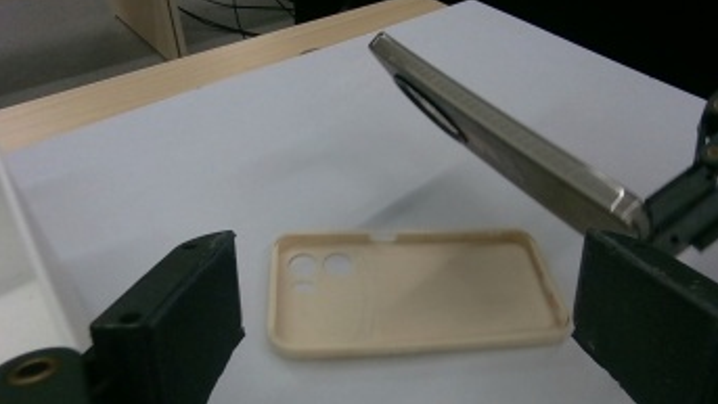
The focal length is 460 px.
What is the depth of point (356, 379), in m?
0.232
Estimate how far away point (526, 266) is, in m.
0.295
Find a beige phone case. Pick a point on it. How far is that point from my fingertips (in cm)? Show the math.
Where the fingertips would meet: at (410, 254), depth ≈ 11.4 cm
Beige phone case: at (405, 292), depth ≈ 27.2 cm
Ahead = object depth - fingertip depth = 27.2 - 11.4 = 15.8 cm
Right of the fingertips ≈ 1.0 cm
Down from the fingertips ≈ 3.3 cm
Total distance = sqrt(ahead^2 + right^2 + down^2) = sqrt(15.8^2 + 1.0^2 + 3.3^2) = 16.2 cm
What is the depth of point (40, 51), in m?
1.727
